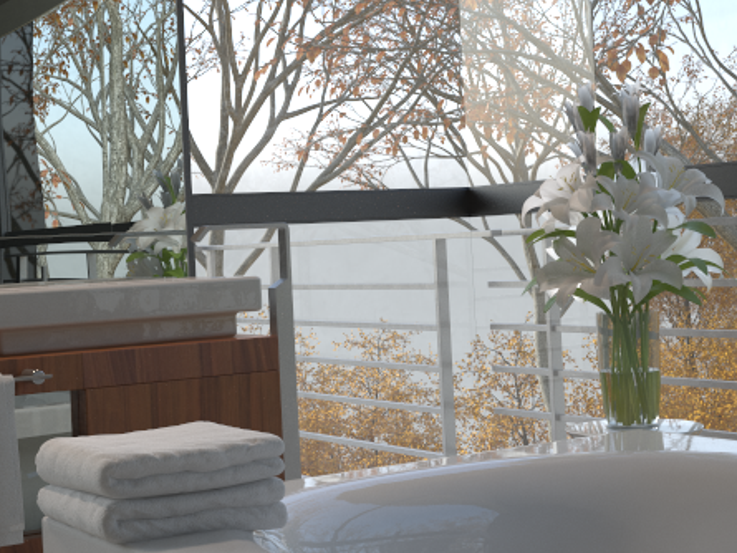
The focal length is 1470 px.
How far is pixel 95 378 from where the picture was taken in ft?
11.0

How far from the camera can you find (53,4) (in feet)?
12.4

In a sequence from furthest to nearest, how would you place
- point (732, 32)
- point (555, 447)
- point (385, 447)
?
point (385, 447) > point (732, 32) > point (555, 447)

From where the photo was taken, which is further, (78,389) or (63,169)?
(63,169)

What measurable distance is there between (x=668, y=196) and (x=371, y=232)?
3.81 metres

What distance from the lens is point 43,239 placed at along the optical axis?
148 inches

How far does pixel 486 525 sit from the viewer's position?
2.66 metres

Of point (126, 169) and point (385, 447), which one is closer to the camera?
point (126, 169)

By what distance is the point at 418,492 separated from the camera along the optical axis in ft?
8.63

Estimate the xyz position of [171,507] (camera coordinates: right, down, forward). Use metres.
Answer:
(-0.29, 0.34, 2.17)

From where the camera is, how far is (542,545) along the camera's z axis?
2685 mm

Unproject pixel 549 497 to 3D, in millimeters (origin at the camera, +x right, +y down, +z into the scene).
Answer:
(330, 404, 2718)

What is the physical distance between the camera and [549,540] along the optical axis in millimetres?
2691

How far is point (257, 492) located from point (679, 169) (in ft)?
4.82

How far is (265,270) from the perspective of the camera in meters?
6.60

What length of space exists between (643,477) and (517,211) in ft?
5.60

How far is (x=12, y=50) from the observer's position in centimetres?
370

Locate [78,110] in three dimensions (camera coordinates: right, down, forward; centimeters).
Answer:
(-76, -43, 380)

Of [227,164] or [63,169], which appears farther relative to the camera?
[227,164]

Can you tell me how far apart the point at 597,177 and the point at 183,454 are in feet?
4.52

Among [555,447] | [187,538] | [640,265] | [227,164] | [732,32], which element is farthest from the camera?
[227,164]

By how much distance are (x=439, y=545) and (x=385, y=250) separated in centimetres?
448

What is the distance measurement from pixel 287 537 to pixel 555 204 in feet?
4.04
